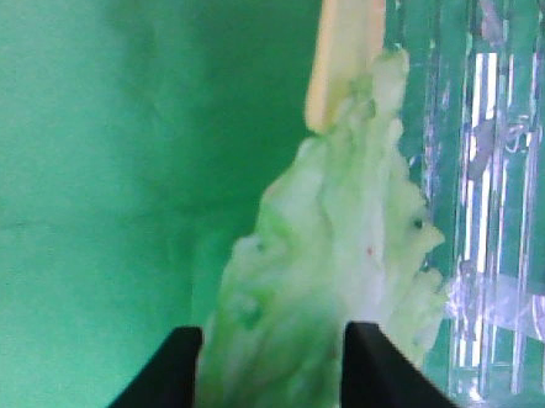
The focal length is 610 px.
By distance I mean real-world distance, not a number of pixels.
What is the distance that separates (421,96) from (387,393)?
0.112 m

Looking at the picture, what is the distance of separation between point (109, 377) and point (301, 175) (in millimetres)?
106

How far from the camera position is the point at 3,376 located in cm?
18.3

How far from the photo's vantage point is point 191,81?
17.6cm

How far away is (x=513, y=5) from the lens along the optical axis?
184mm

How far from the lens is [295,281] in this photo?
0.366 feet

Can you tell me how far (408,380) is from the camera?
0.308 feet

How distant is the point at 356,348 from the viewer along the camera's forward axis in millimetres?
115

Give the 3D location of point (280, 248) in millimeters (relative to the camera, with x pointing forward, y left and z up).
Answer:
(112, -1, -8)

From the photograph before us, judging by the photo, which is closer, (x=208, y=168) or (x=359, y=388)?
(x=359, y=388)

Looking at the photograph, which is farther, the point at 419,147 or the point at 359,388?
the point at 419,147

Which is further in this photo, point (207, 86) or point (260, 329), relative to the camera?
point (207, 86)

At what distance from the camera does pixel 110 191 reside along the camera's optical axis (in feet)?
0.584

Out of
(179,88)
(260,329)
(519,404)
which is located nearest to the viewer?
(260,329)

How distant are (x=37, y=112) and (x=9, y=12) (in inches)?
1.08

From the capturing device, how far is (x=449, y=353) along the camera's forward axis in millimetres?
198

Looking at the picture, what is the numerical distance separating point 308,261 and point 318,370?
0.020 meters

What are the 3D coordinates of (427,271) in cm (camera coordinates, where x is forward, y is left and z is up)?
(19.0, -4.8, -2.1)

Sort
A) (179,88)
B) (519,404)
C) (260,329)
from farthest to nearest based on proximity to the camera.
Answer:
(519,404), (179,88), (260,329)

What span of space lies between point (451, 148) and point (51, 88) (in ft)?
0.392

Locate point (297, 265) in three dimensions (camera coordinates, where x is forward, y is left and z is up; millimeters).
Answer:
(112, -5, -11)

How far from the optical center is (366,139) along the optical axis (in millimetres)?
124

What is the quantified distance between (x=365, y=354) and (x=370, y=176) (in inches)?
1.42
